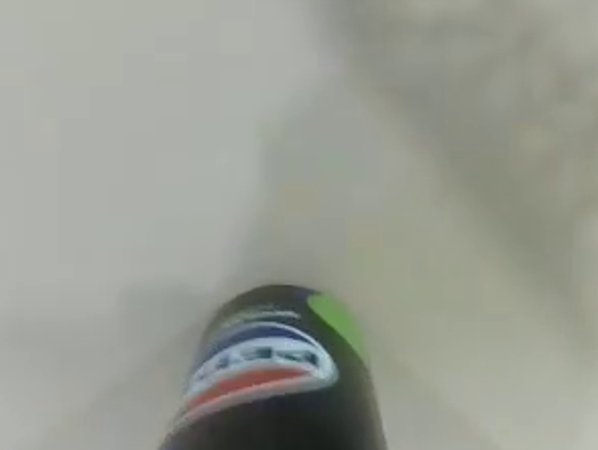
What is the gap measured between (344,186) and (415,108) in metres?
0.033

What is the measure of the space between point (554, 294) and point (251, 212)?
105 millimetres

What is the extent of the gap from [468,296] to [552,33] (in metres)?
0.090

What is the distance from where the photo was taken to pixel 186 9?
0.731 ft

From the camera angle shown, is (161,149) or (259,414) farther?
(161,149)

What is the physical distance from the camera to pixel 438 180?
0.232 metres

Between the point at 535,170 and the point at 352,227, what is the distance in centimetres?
6.3

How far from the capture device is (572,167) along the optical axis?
23.1cm

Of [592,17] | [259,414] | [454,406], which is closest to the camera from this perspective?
[259,414]

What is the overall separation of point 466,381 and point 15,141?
0.173 meters

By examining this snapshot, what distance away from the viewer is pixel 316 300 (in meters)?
0.236

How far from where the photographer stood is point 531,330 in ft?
0.792

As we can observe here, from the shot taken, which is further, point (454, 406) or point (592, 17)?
point (454, 406)

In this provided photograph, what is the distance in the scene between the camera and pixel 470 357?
244 millimetres

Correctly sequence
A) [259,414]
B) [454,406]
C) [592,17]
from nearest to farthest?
[259,414] < [592,17] < [454,406]

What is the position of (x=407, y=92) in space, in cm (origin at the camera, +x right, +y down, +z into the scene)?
(3.4, -4.2, 22.7)

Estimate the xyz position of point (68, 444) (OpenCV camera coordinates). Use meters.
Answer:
(-0.085, 0.079, 0.251)

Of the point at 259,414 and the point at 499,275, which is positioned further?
the point at 499,275

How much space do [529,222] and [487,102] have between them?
0.136ft

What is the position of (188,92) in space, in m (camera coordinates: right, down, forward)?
(-0.034, -0.042, 0.228)

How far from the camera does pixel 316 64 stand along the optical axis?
22.6cm

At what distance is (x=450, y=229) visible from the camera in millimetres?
235

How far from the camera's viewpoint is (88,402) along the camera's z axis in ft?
0.813
